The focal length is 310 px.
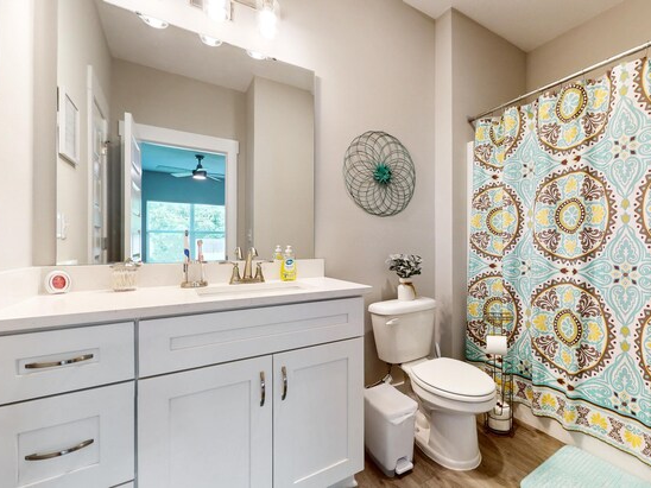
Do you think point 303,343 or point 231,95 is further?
point 231,95

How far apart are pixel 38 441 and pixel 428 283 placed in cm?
196

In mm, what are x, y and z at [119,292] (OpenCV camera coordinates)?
(-803, 192, 1266)

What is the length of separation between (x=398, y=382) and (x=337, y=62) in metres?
2.04

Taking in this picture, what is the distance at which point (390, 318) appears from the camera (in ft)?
5.59

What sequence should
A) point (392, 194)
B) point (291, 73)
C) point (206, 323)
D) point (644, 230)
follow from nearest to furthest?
1. point (206, 323)
2. point (644, 230)
3. point (291, 73)
4. point (392, 194)

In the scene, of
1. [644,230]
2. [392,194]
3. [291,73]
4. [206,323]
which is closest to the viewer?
[206,323]

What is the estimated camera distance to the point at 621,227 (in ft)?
4.47

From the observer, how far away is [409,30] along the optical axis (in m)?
2.07

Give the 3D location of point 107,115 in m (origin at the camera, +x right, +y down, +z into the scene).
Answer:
(-0.89, -0.53, 1.34)

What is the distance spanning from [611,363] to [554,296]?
383mm

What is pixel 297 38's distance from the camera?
1.71 m

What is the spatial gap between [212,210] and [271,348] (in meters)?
0.74

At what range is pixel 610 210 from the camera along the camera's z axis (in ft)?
4.60

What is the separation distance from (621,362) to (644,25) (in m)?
2.05

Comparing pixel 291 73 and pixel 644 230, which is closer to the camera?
pixel 644 230

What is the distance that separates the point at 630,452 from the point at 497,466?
23.3 inches

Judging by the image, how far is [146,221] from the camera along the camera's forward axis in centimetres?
140

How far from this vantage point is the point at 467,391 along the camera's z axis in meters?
1.37

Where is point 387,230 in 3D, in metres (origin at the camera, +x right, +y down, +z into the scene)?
(0.42, -0.09, 1.99)

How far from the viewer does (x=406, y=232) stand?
2.07m

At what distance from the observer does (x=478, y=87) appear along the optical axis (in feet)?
7.08

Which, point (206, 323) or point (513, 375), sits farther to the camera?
point (513, 375)
